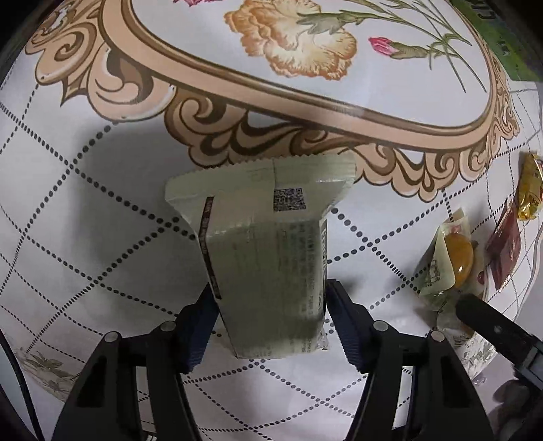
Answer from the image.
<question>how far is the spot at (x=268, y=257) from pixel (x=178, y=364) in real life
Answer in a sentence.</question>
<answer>The distance separating pixel (x=178, y=364) and the spot at (x=268, y=257) is roughly 53 millimetres.</answer>
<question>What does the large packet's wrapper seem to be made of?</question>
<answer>It seems to be made of thin plastic film.</answer>
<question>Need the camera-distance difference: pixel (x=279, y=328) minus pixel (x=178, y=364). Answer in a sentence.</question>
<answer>Behind pixel (x=178, y=364), at a greater camera distance, sits pixel (x=279, y=328), by 34 millimetres.</answer>
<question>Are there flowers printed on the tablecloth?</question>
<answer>Yes, there are flowers printed on it.</answer>
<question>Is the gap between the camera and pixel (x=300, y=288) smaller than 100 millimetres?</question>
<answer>Yes.</answer>
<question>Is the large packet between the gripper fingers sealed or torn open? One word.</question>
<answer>Sealed</answer>
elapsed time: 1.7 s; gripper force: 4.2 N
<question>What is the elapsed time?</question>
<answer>The elapsed time is 1.7 s.</answer>
